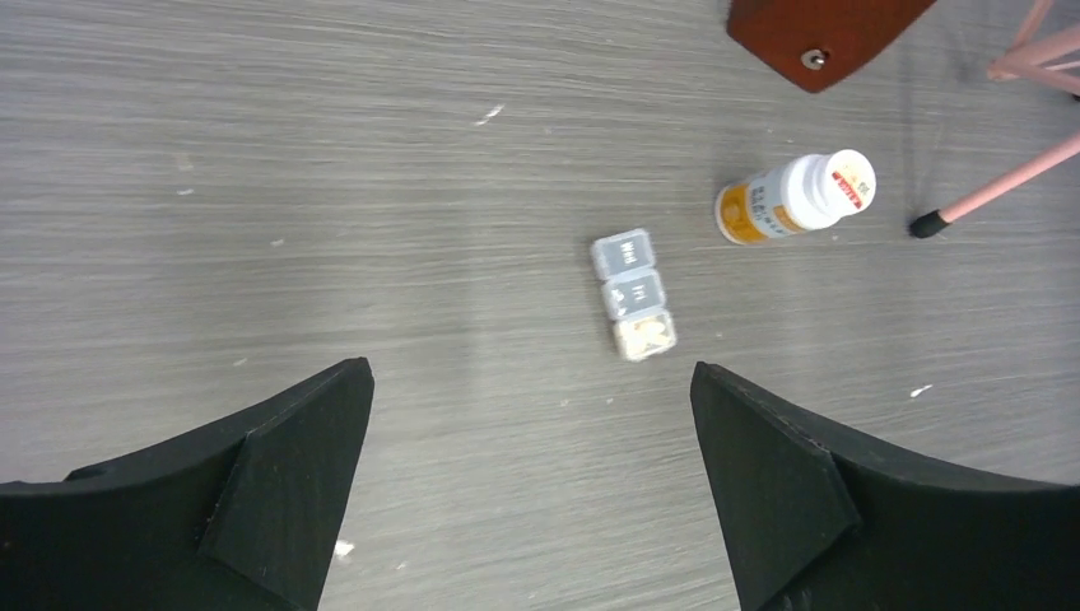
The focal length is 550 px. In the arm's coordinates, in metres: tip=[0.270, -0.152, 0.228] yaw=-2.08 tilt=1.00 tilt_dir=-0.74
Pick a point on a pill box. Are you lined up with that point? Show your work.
Pill box: at (624, 253)
Spot straight below the gripper: (419, 363)
Gap right in the image ≈ 0.133 m
Gap up in the image ≈ 0.074 m
Image right, in the arm's axes = (cos(yaw), sin(yaw)) = (cos(-2.08), sin(-2.08)) = (-0.487, -0.873)
Image up, in the arm's axes = (-sin(yaw), cos(yaw)) = (0.873, -0.487)
Move = gap right · image right + gap up · image up = 0.133 · (-0.487, -0.873) + 0.074 · (0.873, -0.487) = (0.000, -0.152) m
Goal = tip + move = (0.270, -0.152) + (0.000, -0.152) = (0.270, -0.304) m
Length of the move = √(0.000² + (-0.152)²) = 0.152 m
Lined up (within 0.02 m)? 0.152 ≥ 0.02, so no
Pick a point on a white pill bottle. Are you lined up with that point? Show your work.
White pill bottle: at (792, 200)
Spot straight below the gripper: (419, 363)
Gap right in the image ≈ 0.224 m
Gap up in the image ≈ 0.104 m
Image right, in the arm's axes = (cos(yaw), sin(yaw)) = (cos(-2.08), sin(-2.08)) = (-0.487, -0.873)
Image up, in the arm's axes = (-sin(yaw), cos(yaw)) = (0.873, -0.487)
Move = gap right · image right + gap up · image up = 0.224 · (-0.487, -0.873) + 0.104 · (0.873, -0.487) = (-0.018, -0.246) m
Goal = tip + move = (0.270, -0.152) + (-0.018, -0.246) = (0.252, -0.398) m
Length of the move = √((-0.018)² + (-0.246)²) = 0.247 m
Lined up (within 0.02 m)? 0.247 ≥ 0.02, so no
